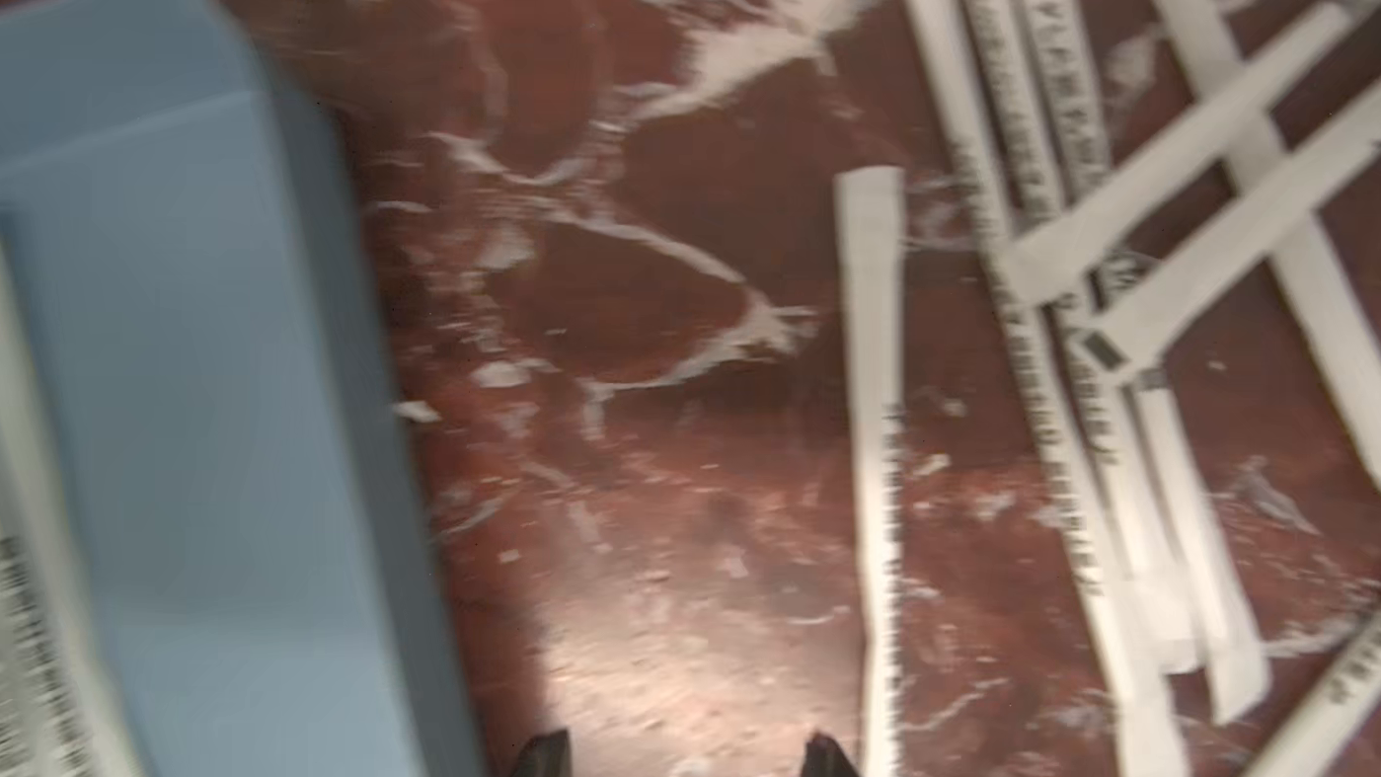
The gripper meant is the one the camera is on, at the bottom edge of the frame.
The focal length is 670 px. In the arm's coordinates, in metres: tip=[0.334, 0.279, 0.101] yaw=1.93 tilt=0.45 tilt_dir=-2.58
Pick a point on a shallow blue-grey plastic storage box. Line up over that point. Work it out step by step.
Shallow blue-grey plastic storage box: pixel (103, 113)
Going straight down, the gripper lands at: (713, 579)
Gap right in the picture ≈ -0.163 m
Gap up in the picture ≈ 0.116 m
Picture right, in the arm's axes = (cos(yaw), sin(yaw)) = (cos(1.93), sin(1.93)) = (-0.352, 0.936)
Picture up, in the arm's axes = (-sin(yaw), cos(yaw)) = (-0.936, -0.352)
Move = gap right * picture right + gap up * picture up = -0.163 * (-0.352, 0.936) + 0.116 * (-0.936, -0.352) = (-0.051, -0.193) m
New position = tip + move = (0.334, 0.279) + (-0.051, -0.193) = (0.283, 0.086) m
Length of the move = sqrt((-0.051)^2 + (-0.193)^2) = 0.200 m
Lined up before the move (within 0.02 m)? 0.200 >= 0.02, so no
